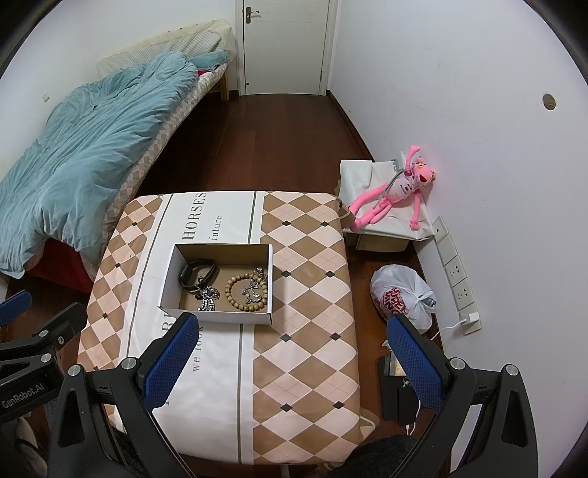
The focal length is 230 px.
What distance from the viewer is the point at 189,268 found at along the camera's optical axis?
0.391m

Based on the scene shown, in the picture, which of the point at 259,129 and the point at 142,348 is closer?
the point at 142,348

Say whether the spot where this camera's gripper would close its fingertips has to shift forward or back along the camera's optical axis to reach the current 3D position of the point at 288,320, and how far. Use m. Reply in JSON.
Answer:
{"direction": "forward", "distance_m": 0.249}

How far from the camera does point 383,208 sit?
0.864 meters

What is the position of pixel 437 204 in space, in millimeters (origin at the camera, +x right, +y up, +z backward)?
(556, 176, -727)

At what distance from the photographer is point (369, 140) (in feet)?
4.194

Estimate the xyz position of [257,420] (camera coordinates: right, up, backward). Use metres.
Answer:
(-0.055, -0.269, -0.281)

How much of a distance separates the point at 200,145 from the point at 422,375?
172.6 cm

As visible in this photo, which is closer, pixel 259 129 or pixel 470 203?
pixel 470 203

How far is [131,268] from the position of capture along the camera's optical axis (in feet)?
1.336

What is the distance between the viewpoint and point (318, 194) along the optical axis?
0.544m

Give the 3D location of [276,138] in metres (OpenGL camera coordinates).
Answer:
(-0.115, 0.792, -1.469)

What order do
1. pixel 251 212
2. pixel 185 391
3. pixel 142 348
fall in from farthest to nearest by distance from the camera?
pixel 251 212, pixel 142 348, pixel 185 391

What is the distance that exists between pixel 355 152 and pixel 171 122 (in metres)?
1.184

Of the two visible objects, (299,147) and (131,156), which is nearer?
(131,156)

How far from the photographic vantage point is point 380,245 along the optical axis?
877 mm

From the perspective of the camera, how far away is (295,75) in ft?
5.967

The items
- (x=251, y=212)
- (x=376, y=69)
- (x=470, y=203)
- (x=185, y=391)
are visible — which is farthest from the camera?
(x=376, y=69)

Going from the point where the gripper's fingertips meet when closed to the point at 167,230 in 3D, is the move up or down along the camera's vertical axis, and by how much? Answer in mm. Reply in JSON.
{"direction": "up", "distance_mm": 82}

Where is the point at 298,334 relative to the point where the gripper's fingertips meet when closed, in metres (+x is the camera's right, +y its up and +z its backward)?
(0.009, -0.105, -0.236)

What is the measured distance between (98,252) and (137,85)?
1.350 m

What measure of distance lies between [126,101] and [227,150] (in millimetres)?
768

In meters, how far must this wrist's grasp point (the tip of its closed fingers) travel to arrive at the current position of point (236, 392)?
0.276

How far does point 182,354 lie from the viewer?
8.2 cm

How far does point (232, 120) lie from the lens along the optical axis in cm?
162.8

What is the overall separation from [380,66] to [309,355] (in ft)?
4.676

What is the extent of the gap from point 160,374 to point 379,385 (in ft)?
2.772
